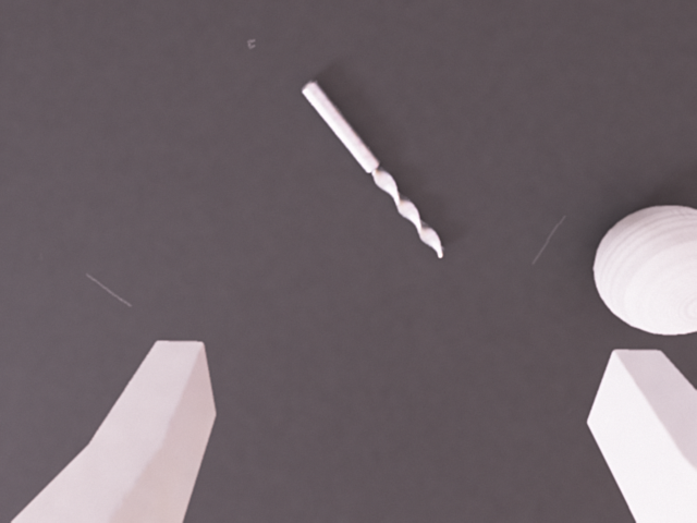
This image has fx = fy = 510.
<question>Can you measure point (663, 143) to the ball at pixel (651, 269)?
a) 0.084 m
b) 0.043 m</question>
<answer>b) 0.043 m</answer>
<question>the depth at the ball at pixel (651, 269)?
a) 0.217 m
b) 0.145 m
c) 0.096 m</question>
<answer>b) 0.145 m</answer>
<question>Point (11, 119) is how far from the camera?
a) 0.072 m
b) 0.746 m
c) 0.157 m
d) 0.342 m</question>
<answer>c) 0.157 m</answer>
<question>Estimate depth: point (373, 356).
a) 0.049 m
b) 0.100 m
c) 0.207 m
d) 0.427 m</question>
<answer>c) 0.207 m</answer>
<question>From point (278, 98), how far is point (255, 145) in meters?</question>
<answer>0.017 m</answer>
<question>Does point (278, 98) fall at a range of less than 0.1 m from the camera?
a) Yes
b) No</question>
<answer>b) No</answer>
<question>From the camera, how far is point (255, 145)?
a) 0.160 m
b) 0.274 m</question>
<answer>a) 0.160 m</answer>
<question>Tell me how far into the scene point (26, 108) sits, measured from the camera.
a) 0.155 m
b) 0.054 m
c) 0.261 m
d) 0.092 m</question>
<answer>a) 0.155 m</answer>
